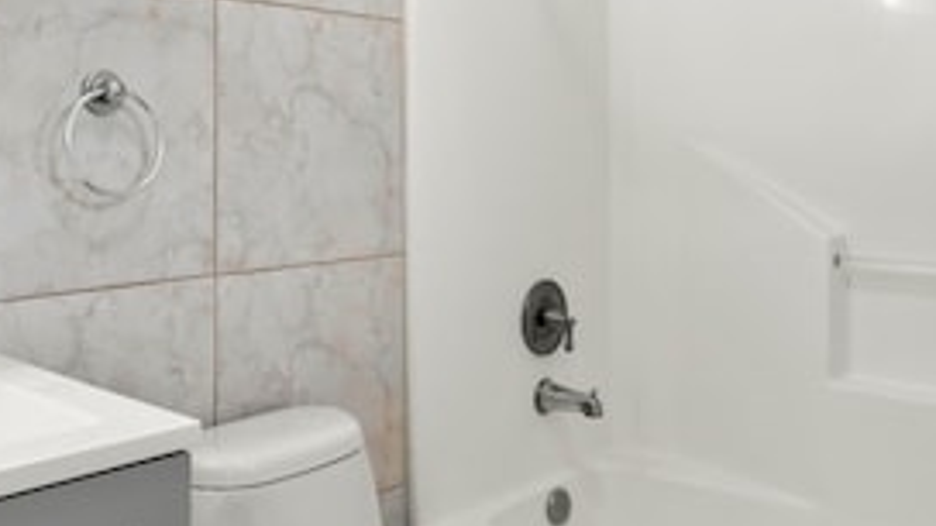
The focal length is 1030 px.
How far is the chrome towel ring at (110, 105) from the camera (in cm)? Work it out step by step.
Endpoints: (105, 69), (105, 207)
True span ≈ 20.6 cm
Apparent span = 207 - 69 = 138 px
Distance from the camera = focal length · true span / apparent span = 1030 · 20.6 / 138 = 153.8 cm
